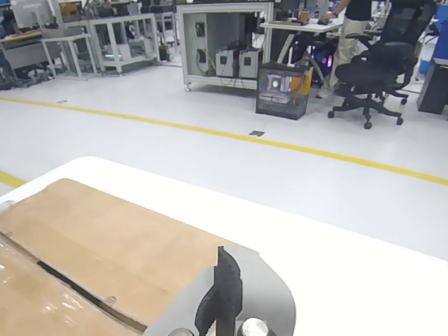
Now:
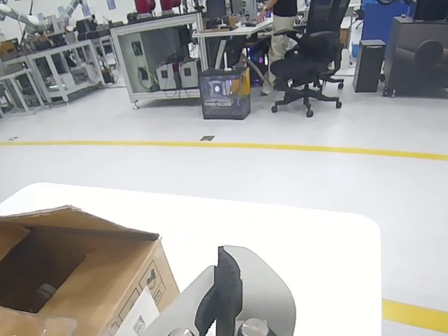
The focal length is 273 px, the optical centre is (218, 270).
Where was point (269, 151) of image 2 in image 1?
[319, 158]
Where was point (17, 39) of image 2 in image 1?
[81, 2]
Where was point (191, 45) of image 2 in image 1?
[255, 34]
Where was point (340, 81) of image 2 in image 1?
[404, 96]
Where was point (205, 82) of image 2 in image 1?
[264, 75]
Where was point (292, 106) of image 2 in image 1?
[350, 114]
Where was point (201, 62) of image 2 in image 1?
[263, 53]
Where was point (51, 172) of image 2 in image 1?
[96, 142]
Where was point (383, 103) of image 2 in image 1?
[447, 127]
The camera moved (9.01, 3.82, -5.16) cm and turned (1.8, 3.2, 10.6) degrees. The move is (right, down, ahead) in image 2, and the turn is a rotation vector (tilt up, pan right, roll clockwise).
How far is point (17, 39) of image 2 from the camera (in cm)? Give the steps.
Match in image 1: (81, 2)
Lens distortion: too large to triangulate
Depth ≈ 395.8 cm
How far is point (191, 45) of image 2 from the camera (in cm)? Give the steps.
Match in image 1: (255, 34)
Lens distortion: too large to triangulate
Depth ≈ 334.5 cm
